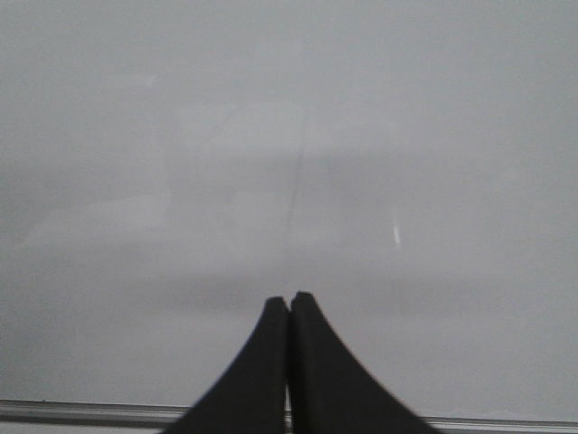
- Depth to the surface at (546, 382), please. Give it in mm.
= 304
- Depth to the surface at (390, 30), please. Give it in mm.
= 216
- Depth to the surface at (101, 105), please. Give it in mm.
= 227
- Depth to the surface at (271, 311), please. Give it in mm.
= 105
